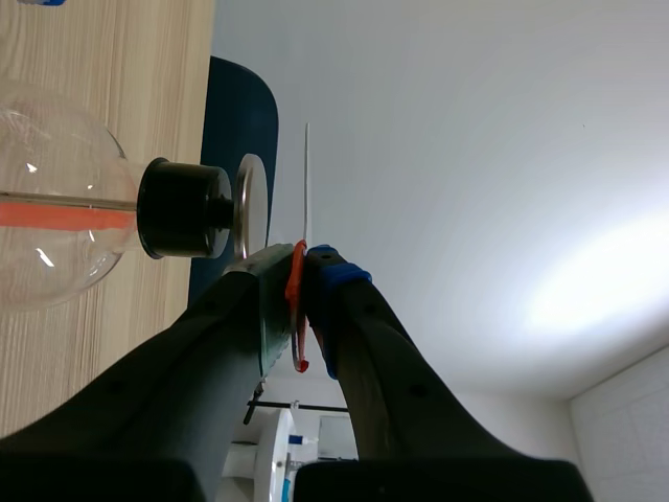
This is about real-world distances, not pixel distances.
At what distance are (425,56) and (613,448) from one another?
214.3 cm

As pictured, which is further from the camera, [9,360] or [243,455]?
[243,455]

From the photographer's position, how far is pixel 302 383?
243.4 cm

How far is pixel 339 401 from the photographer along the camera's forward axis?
2.40m

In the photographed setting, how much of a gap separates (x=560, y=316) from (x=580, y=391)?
0.90 metres

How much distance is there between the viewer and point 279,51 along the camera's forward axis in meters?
0.93

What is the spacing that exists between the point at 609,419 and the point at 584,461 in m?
0.32

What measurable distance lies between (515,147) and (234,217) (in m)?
1.09

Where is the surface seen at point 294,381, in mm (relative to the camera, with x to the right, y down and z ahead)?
(-278, 792, 2438)

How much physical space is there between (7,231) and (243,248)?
7.5cm

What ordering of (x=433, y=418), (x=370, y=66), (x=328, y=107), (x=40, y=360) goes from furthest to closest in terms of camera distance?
(x=328, y=107) > (x=370, y=66) > (x=40, y=360) > (x=433, y=418)

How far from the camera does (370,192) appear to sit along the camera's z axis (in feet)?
4.03

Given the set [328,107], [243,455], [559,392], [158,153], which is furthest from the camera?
[559,392]

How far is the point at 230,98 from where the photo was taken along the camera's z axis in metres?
0.59

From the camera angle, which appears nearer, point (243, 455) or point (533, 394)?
point (243, 455)

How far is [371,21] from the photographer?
0.87 m

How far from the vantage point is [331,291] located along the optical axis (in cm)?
10.2

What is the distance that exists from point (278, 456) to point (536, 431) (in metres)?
1.46

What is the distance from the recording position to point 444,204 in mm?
1243

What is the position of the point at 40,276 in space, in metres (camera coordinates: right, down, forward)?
(-0.106, 0.010, 0.142)

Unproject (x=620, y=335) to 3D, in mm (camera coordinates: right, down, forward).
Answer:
(1211, 376, 1750)

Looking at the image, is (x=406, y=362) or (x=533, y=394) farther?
(x=533, y=394)

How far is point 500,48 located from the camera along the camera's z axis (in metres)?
0.89
